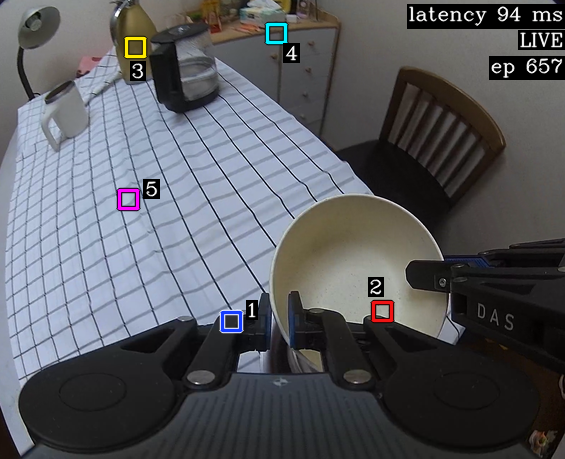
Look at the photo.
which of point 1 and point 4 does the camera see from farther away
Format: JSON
{"estimate": "point 4"}
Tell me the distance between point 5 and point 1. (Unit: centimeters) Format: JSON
{"estimate_cm": 38.7}
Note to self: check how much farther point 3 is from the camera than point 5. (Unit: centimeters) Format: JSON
{"estimate_cm": 12.2}
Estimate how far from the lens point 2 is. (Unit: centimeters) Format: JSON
{"estimate_cm": 17.8}
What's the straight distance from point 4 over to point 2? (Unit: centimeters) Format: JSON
{"estimate_cm": 100.6}
